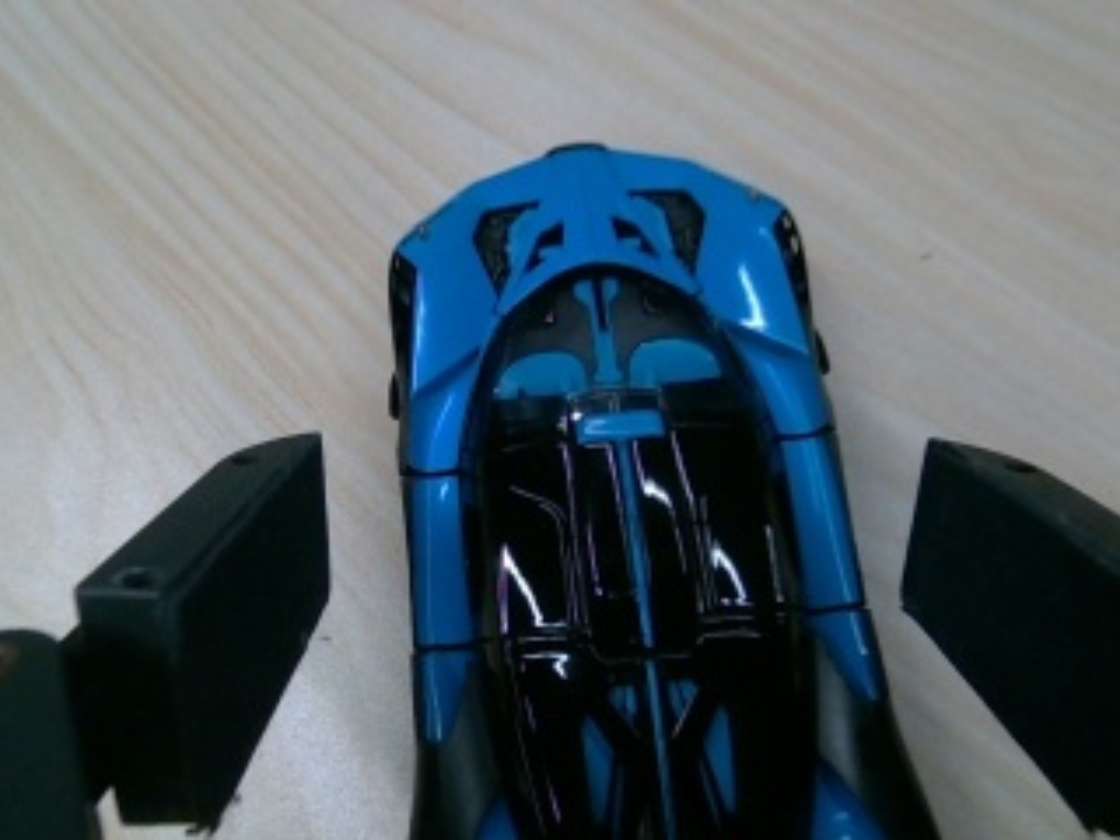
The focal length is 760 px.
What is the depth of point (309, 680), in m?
0.12
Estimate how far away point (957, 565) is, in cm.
8.3
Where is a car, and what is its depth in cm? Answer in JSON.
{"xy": [652, 684], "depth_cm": 9.4}
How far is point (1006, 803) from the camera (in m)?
0.11
